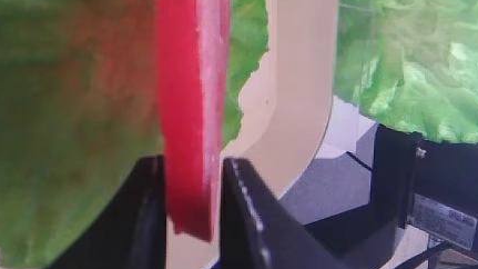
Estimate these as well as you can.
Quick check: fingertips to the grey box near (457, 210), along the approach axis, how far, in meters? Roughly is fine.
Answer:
0.26
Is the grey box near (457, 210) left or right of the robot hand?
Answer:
right
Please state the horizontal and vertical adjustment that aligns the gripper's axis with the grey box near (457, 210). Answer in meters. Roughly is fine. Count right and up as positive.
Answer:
(0.21, -0.21)
